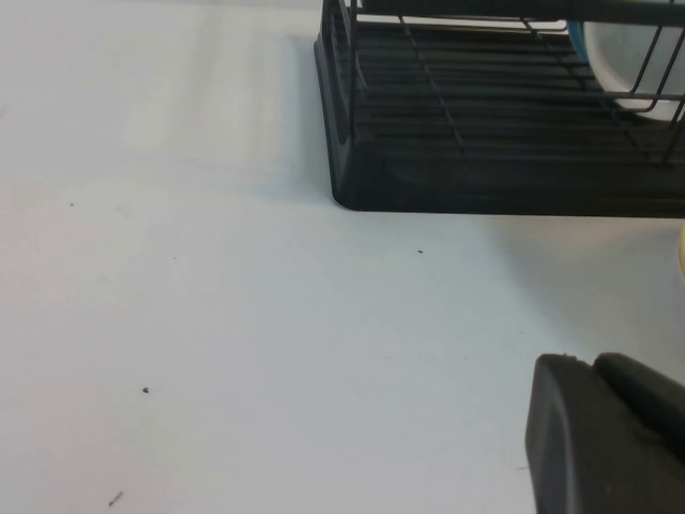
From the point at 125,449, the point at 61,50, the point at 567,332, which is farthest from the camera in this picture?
the point at 61,50

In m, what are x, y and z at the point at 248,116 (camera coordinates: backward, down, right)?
(-0.471, -0.106, -0.069)

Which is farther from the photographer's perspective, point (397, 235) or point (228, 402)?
point (397, 235)

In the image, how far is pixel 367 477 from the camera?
25.8cm

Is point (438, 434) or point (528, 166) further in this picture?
point (528, 166)

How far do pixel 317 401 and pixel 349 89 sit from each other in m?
0.188

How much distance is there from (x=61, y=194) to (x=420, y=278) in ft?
0.715

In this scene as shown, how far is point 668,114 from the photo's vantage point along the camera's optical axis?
1.467 feet

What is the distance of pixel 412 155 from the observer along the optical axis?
38.5cm

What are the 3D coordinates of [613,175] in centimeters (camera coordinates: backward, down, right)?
(-39.6, -5.3, 16.2)

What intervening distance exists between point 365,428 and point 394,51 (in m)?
0.369

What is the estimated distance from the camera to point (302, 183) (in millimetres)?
411

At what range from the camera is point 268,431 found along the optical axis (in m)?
0.272

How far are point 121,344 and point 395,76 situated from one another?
1.019 feet

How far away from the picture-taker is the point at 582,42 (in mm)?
470

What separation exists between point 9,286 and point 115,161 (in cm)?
11.9

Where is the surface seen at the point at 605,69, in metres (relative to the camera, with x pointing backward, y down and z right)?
(-0.461, -0.136, 0.182)

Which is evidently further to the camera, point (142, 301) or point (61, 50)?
point (61, 50)

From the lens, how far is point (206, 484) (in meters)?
0.253

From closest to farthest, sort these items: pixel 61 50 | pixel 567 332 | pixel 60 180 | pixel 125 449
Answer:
pixel 125 449 < pixel 567 332 < pixel 60 180 < pixel 61 50

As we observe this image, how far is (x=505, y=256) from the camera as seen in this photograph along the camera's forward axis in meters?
0.366

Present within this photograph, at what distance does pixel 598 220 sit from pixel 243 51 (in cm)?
32.2

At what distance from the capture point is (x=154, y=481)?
0.254m
